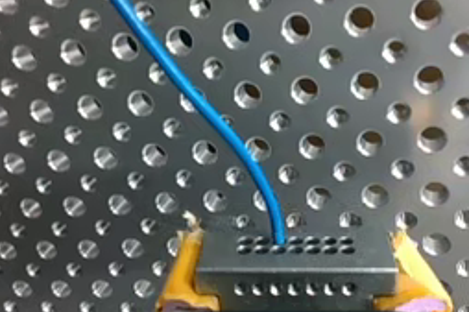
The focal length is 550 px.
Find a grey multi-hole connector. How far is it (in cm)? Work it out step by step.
Position in the image: (325, 272)
Opposite edges: (196, 271), (396, 271)
Size in pixels = 396 - 196 = 200 px
Physical size ≈ 4.0 cm
Distance from the camera = focal length × physical size / size in pixels = 550 × 4.0 / 200 = 11.0 cm
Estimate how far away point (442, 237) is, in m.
0.20
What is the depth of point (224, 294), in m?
0.12
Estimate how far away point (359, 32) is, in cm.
17.6
